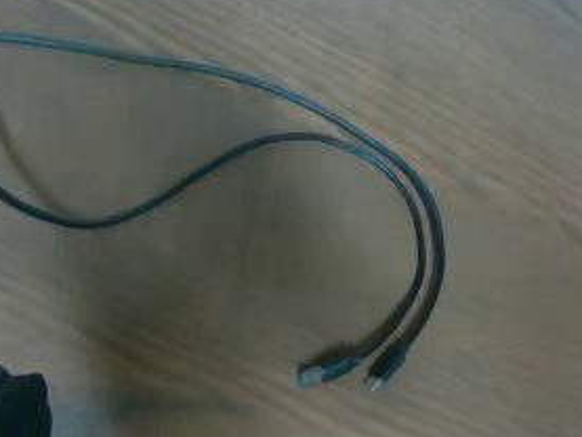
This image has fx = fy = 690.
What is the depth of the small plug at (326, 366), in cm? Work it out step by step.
Real size ~ 3.4 cm
Opposite edges: (299, 380), (353, 353)
Size in the image = sqrt((353 - 299)**2 + (380 - 353)**2) = 60 px
Depth = focal length * real size / size in the image = 690 * 3.4 / 60 = 39.1 cm
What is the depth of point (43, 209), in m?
0.362
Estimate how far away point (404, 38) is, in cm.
51.8
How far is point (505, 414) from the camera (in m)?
0.407
